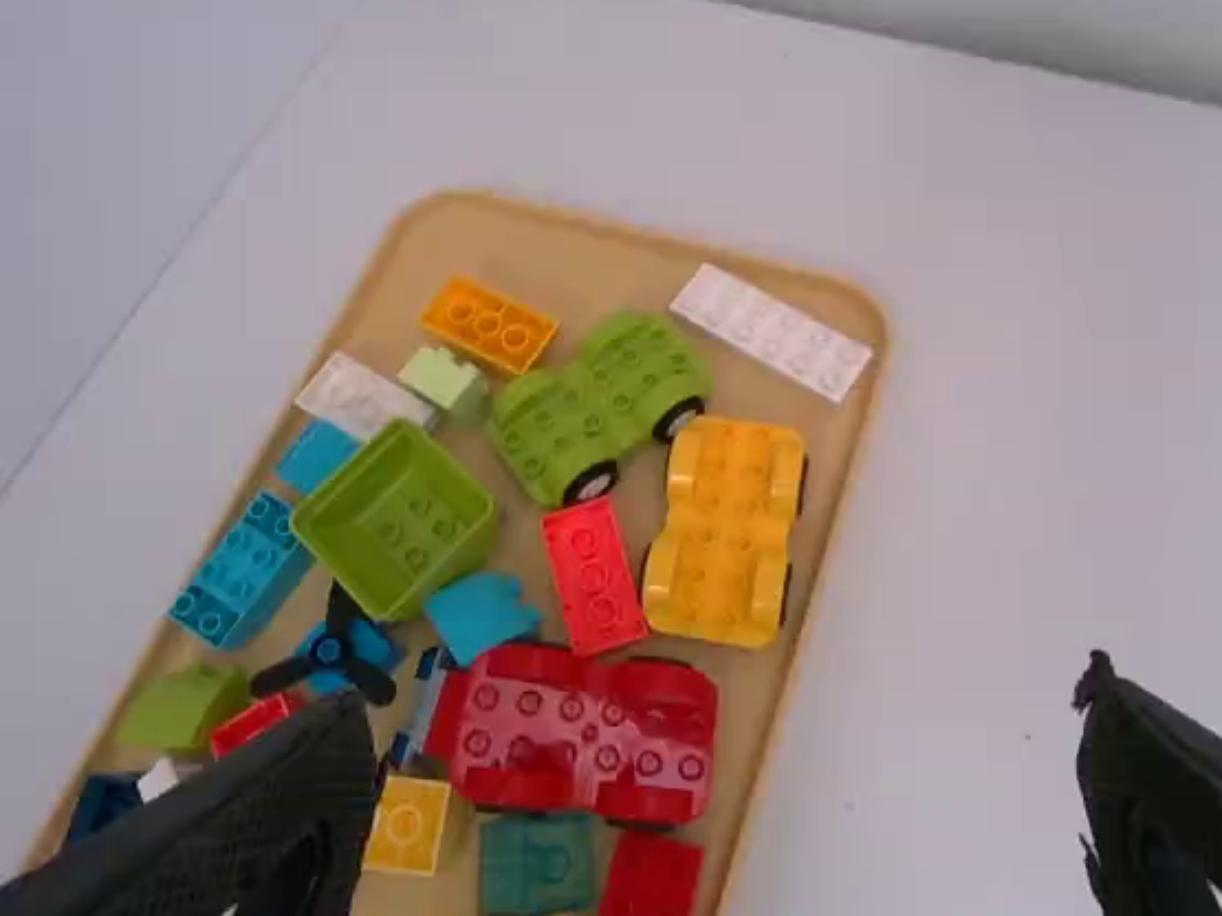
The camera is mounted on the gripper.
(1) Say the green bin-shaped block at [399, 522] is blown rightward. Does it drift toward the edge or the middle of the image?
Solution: the middle
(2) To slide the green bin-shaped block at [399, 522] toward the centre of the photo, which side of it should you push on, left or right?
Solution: left
